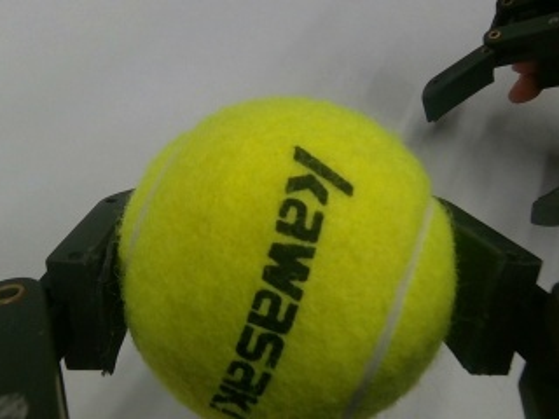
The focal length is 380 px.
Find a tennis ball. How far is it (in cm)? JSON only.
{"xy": [285, 248], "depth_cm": 4.3}
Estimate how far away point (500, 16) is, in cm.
20.3
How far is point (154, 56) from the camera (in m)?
0.217
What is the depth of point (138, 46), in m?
0.218
